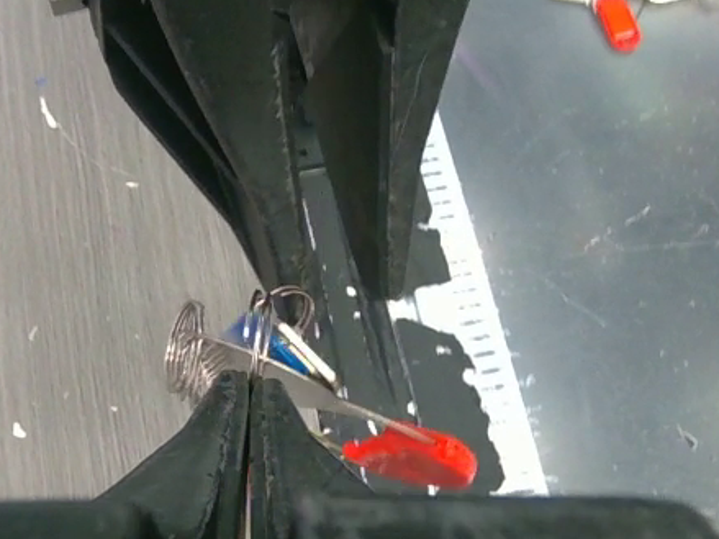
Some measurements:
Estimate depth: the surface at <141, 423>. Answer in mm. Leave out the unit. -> 432
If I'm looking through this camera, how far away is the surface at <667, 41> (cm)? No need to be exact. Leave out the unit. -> 57
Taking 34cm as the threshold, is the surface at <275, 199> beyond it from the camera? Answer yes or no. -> no
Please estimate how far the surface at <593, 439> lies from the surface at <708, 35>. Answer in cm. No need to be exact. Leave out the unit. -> 32
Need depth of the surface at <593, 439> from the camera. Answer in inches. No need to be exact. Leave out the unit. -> 18
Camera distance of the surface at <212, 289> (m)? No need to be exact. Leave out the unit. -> 0.47
